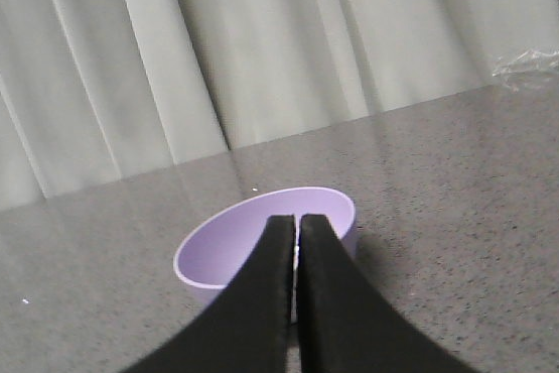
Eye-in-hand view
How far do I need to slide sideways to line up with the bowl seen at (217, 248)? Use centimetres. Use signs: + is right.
-6.1
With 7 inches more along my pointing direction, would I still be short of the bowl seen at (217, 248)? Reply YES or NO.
YES.
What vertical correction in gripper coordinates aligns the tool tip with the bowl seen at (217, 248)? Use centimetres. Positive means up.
-15.7
